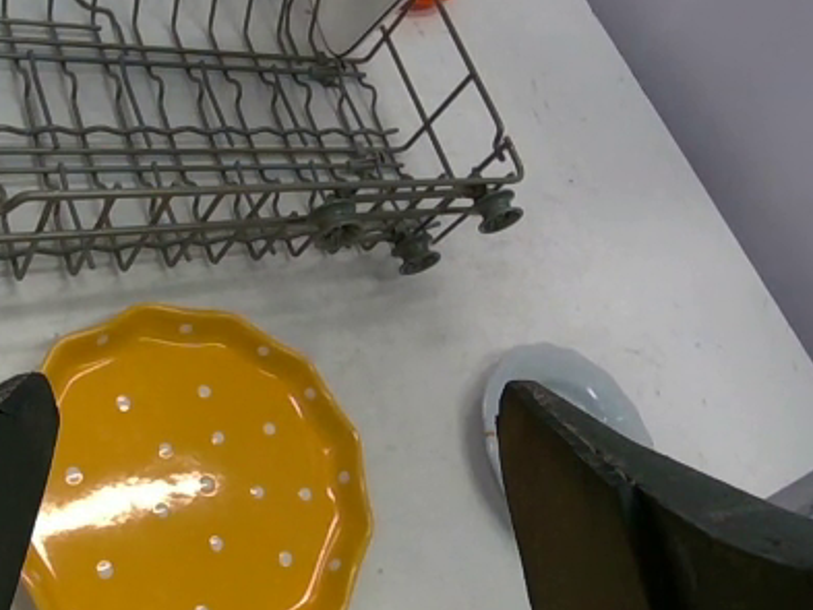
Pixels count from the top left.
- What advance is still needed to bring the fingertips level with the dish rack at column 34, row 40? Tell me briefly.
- 364 millimeters more.
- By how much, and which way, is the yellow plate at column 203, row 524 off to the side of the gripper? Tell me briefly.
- My estimate is 45 millimeters to the left.
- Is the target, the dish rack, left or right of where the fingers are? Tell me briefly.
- Left, that's it.
